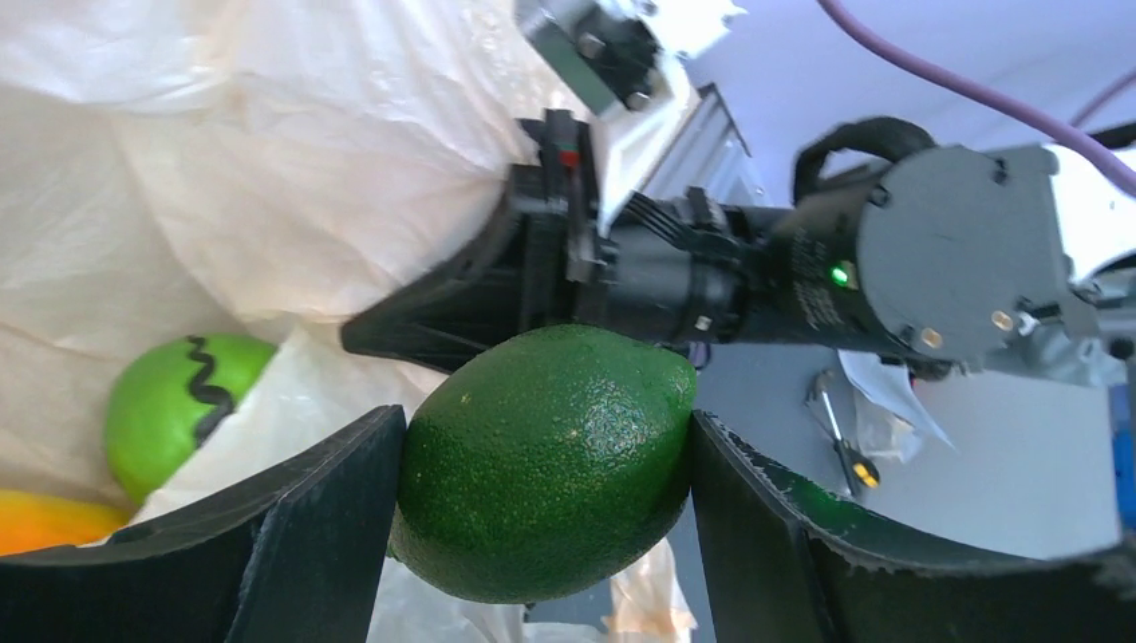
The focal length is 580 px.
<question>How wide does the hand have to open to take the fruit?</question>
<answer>Around 6.6 cm across.</answer>
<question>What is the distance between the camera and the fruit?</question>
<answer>Somewhere near 11.9 cm.</answer>
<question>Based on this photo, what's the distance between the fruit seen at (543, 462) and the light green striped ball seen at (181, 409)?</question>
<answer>Roughly 18.5 cm.</answer>
